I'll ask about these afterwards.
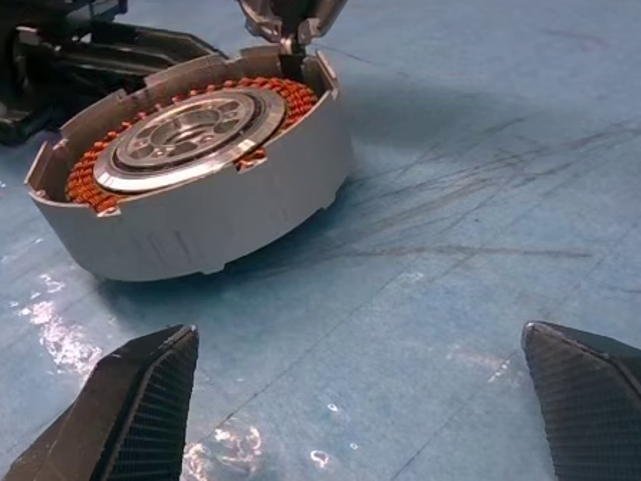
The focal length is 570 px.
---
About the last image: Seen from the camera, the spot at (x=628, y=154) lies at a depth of 157 mm.
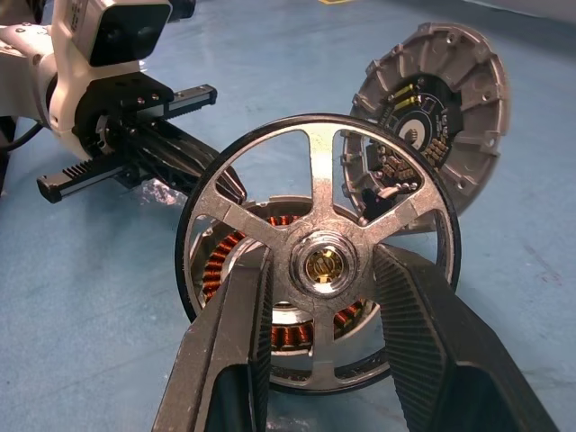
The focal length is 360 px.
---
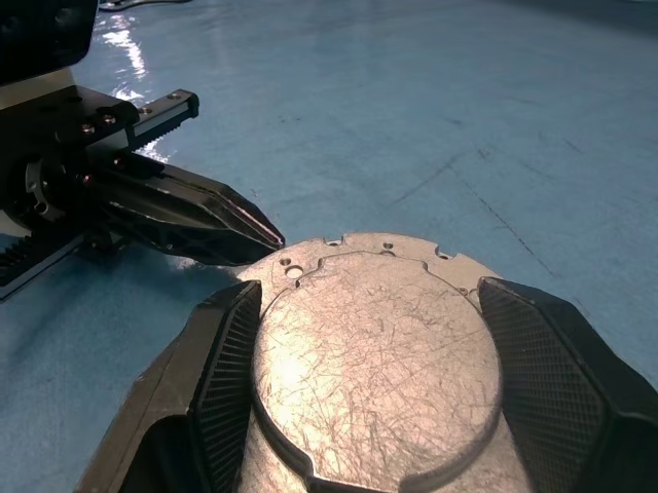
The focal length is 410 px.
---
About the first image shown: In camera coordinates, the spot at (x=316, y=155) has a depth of 146 mm.
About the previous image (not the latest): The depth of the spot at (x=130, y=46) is 185 mm.
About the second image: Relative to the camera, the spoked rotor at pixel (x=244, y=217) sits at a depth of 98 mm.
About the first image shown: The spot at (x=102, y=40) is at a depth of 242 mm.
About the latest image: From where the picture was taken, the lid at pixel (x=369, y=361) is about 88 mm away.
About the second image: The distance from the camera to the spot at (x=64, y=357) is 164 mm.
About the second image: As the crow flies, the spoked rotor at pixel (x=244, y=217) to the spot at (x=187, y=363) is 46 mm.
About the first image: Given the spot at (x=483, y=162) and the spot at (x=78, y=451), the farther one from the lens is the spot at (x=483, y=162).
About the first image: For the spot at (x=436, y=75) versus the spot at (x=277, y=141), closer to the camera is the spot at (x=277, y=141).
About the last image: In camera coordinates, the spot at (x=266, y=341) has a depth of 92 mm.
